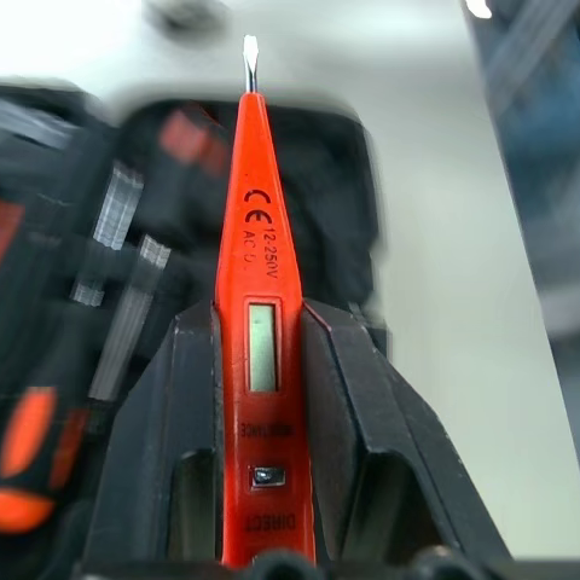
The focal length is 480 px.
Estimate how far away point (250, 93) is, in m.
0.119
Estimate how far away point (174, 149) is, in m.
0.249
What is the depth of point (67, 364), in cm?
18.1
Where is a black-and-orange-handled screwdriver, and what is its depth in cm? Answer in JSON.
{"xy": [268, 488], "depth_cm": 8.3}
